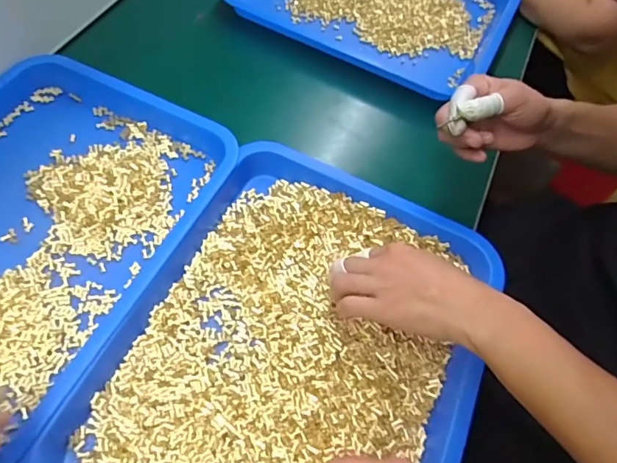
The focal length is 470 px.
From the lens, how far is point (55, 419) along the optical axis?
0.36m

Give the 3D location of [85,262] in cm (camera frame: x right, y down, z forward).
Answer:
(-21.7, 3.0, 44.6)

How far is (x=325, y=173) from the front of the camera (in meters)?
0.51

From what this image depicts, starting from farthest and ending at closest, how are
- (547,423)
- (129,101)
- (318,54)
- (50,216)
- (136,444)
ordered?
(318,54)
(129,101)
(50,216)
(136,444)
(547,423)

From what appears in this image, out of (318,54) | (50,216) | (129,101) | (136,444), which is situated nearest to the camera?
(136,444)

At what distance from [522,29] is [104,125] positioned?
0.61 metres

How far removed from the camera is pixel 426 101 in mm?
610

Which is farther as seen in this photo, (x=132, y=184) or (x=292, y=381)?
(x=132, y=184)

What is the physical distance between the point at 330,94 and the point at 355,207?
26.0 centimetres

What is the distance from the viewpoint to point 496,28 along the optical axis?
0.68 metres

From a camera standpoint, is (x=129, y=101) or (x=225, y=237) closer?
(x=225, y=237)

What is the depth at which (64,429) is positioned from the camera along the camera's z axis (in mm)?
363

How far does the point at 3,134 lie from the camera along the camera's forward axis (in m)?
0.51

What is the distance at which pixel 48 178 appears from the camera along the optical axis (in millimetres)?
480

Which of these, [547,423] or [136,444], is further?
[136,444]

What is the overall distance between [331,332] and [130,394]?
0.18 metres

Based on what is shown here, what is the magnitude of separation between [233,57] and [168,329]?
0.45m

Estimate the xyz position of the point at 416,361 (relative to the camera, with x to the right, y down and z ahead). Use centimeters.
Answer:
(9.7, 11.7, 44.4)

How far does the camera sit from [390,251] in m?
0.41

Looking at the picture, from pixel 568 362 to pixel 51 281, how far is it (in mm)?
429

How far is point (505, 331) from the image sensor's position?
0.35 m

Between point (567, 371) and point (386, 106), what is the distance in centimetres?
42.6

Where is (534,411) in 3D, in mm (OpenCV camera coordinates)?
(155, 123, 345)
